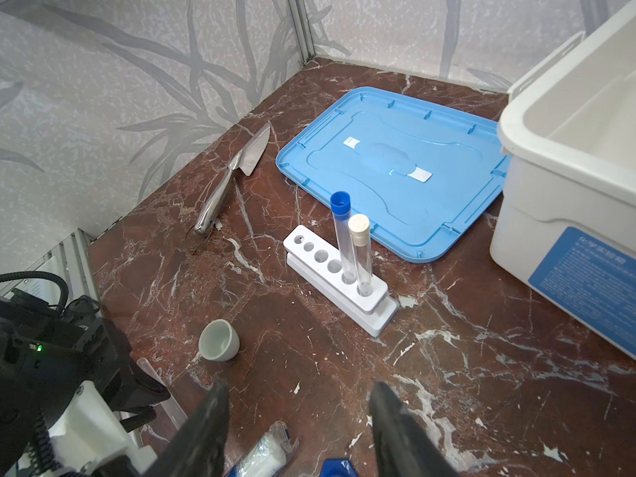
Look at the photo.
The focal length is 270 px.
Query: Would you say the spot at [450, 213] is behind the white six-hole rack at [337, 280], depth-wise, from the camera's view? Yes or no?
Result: yes
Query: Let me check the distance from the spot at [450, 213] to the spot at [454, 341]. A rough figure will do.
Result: 15 centimeters
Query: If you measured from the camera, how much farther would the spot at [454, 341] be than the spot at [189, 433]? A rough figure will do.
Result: 23 centimeters
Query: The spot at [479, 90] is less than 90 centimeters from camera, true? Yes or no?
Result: yes
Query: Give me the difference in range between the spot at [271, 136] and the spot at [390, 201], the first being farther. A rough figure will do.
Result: 17 centimeters
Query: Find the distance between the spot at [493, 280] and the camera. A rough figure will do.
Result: 32 centimeters
